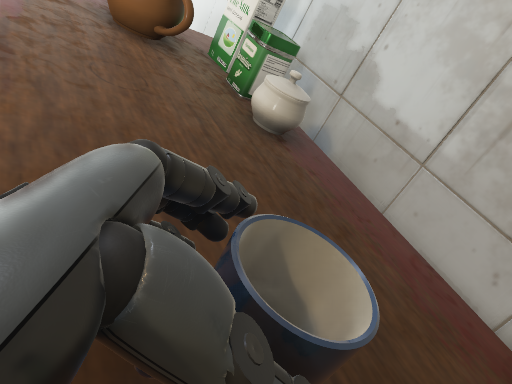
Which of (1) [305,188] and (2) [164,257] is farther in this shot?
(1) [305,188]

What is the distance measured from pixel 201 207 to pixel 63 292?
11.0cm

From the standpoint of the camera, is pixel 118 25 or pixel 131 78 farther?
pixel 118 25

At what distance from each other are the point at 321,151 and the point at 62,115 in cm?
39.7

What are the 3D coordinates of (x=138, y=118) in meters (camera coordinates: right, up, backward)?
(-0.132, 0.082, -0.412)

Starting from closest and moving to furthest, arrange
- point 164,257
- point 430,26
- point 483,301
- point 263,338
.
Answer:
point 164,257, point 263,338, point 483,301, point 430,26

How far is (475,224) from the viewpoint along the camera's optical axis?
456 millimetres

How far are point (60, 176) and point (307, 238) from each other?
0.463ft

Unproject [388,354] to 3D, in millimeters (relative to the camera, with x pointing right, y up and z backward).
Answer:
(106, -131, -296)

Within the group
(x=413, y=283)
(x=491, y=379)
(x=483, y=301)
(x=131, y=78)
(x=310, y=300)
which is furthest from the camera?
(x=131, y=78)

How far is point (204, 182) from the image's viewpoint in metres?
0.160

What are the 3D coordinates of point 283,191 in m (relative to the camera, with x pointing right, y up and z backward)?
(0.033, 0.001, -0.436)

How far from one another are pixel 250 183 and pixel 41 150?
0.673ft

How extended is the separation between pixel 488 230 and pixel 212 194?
1.346ft

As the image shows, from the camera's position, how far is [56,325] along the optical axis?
0.201ft

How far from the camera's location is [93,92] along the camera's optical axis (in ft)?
1.350

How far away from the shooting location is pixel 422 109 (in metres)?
0.524

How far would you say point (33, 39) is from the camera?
0.446 m

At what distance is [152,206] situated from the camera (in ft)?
0.364

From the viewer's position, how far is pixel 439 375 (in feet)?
0.999

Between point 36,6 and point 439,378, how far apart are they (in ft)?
2.211

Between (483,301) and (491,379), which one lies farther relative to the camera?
(483,301)

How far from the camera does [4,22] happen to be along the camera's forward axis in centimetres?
44.6
